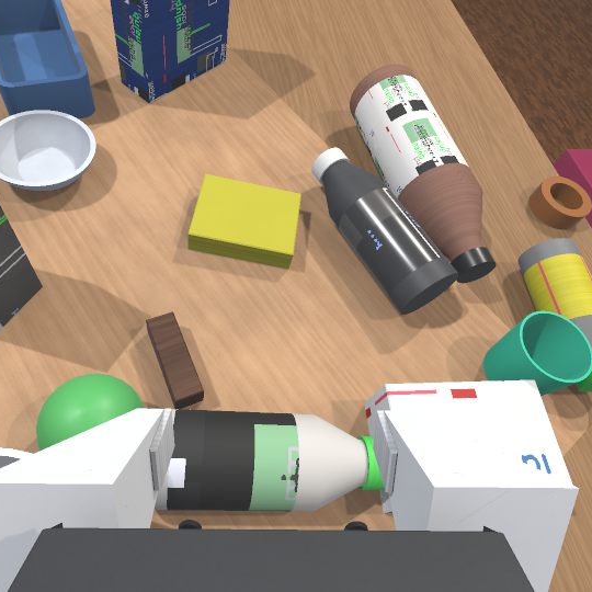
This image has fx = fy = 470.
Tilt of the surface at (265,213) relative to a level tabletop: 0°
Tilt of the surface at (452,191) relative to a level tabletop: 31°
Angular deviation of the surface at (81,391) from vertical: 66°
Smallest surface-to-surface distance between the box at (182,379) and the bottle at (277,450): 0.8 centimetres
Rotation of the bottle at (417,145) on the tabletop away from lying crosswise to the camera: 74°
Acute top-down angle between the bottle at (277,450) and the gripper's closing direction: 1°
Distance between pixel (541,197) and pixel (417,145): 14.8 centimetres
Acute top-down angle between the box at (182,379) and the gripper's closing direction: 65°
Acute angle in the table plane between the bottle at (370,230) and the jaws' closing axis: 60°
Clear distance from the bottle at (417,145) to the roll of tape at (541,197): 8.9 centimetres
